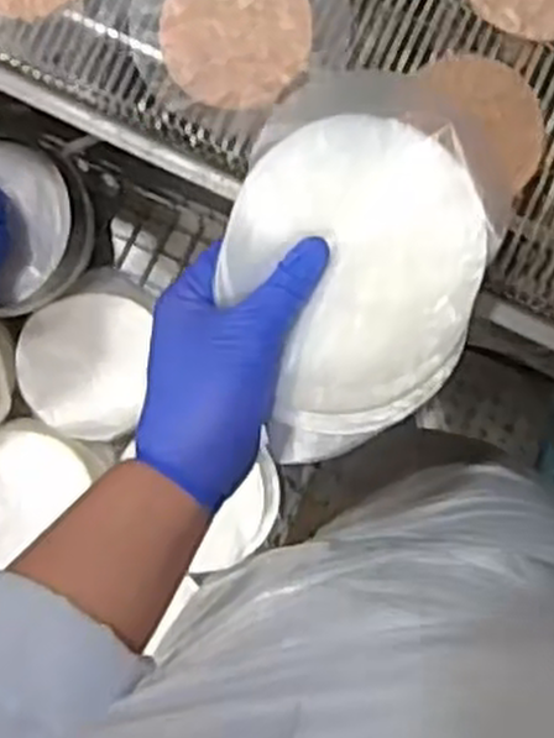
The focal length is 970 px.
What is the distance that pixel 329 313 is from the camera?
462 mm

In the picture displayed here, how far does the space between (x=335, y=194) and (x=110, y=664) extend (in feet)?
0.719

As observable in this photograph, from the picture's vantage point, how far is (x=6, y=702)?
0.391 metres

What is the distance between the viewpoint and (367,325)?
45.8cm

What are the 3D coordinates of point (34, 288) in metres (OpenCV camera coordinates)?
(-0.196, -0.068, 0.796)

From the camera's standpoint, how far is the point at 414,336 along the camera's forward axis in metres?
0.452

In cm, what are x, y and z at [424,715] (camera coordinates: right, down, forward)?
(3.7, 8.2, 26.0)

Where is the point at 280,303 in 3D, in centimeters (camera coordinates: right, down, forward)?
(0.2, -3.2, 45.8)

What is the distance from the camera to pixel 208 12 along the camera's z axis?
1.697ft

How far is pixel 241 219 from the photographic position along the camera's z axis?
0.456 meters

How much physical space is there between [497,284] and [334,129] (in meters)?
0.139

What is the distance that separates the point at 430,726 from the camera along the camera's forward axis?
255mm

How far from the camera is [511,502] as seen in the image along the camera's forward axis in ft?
2.278

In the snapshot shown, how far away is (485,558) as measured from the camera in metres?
0.458
